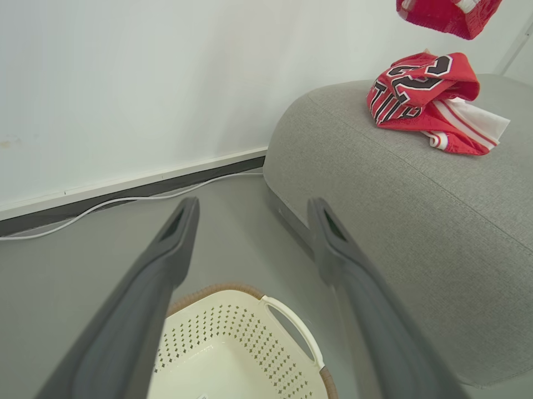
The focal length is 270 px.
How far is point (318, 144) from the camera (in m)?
0.446
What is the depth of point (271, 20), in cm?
50.4
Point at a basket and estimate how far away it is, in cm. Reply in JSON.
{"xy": [232, 356], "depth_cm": 41.0}
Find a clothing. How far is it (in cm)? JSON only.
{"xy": [420, 93], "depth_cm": 33.8}
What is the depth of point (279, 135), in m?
0.523
